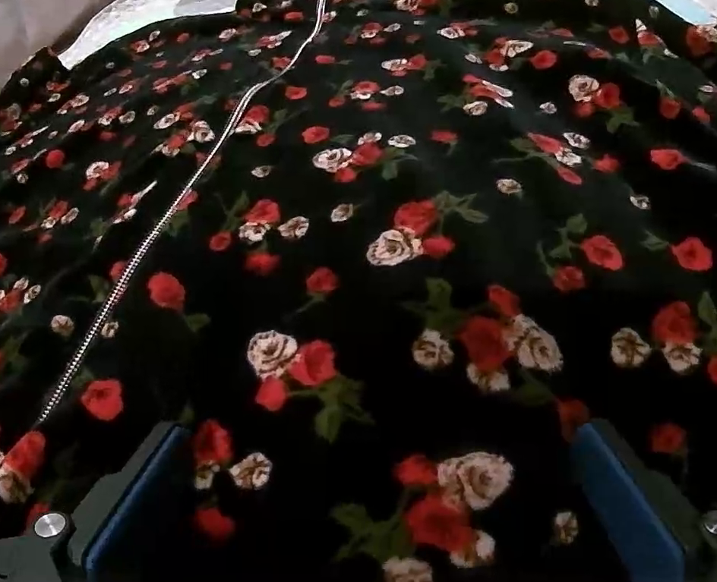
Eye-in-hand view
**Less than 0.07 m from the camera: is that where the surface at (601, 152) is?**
no

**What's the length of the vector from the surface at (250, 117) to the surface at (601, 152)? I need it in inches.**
6.1 in

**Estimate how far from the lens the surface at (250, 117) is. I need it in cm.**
20.7 cm

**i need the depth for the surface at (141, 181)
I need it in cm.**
19.2 cm

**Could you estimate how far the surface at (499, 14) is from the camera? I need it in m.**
0.234 m

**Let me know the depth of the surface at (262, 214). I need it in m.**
0.160 m

